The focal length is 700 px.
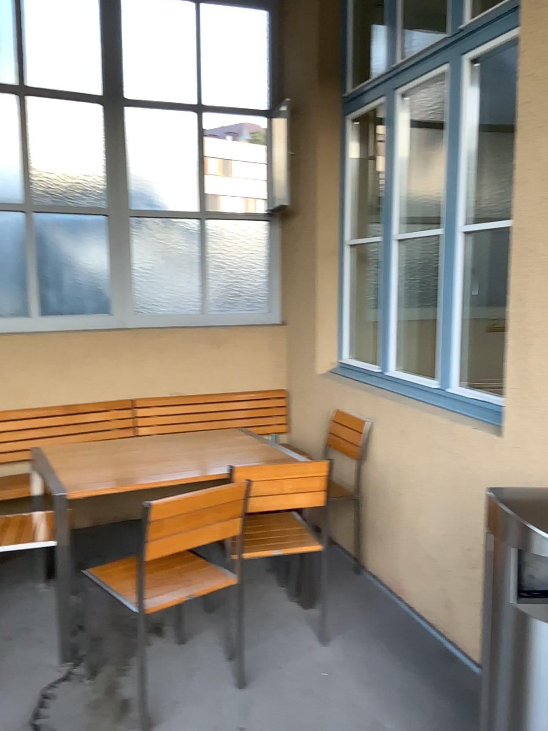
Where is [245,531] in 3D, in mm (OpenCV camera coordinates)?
(-134, 778, 3294)

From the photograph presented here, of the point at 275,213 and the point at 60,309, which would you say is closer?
the point at 60,309

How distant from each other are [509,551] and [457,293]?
5.66ft

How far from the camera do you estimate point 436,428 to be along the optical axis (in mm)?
3158

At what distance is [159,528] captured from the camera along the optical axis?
2.43 m

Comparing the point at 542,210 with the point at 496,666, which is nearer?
the point at 496,666

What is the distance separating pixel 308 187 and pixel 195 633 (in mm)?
2767

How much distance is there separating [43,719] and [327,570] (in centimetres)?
175

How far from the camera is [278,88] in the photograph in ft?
15.3

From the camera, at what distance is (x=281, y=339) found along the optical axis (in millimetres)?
4974

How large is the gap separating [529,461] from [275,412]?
258 cm

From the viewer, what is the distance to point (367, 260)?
14.9ft

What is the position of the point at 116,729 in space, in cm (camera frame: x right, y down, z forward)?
(-56, 129, 248)

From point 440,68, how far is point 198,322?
2343mm

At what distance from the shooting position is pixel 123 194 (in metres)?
4.63

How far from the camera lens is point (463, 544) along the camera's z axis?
9.72 ft

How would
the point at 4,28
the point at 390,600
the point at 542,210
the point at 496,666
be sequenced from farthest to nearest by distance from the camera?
the point at 4,28 > the point at 390,600 > the point at 542,210 > the point at 496,666

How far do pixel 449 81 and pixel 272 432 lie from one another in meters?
2.61

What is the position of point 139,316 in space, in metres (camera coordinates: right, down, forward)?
(-0.91, -0.33, 4.78)

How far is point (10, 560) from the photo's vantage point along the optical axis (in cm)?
390

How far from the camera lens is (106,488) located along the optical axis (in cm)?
295

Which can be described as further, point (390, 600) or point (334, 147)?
point (334, 147)

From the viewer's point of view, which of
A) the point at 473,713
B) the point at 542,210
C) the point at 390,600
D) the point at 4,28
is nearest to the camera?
the point at 542,210
